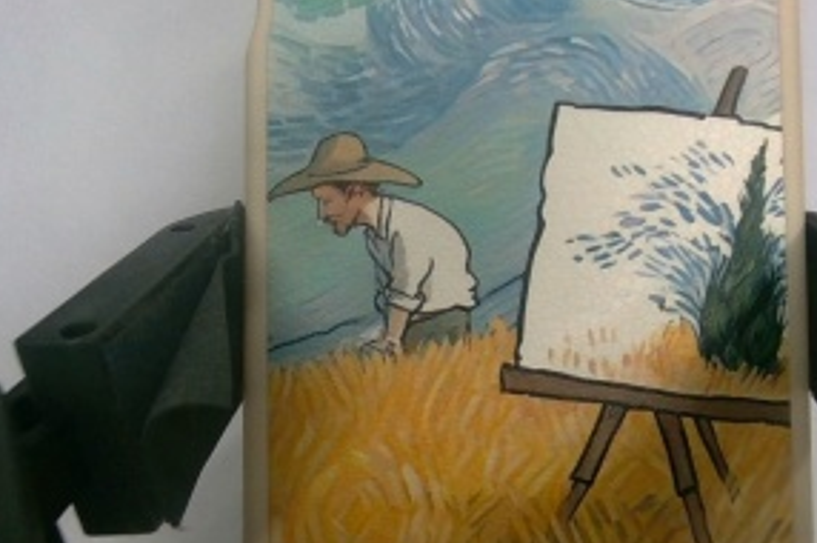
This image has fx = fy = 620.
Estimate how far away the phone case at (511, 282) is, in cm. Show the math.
True span ≈ 7.3 cm
Edges: (258, 282), (801, 282)
Span in pixels = 801 - 258 = 543 px
Distance from the camera = focal length * true span / span in pixels = 620 * 7.3 / 543 = 8.3 cm
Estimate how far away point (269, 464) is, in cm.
7.9
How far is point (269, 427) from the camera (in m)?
0.080
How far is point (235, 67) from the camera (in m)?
0.165
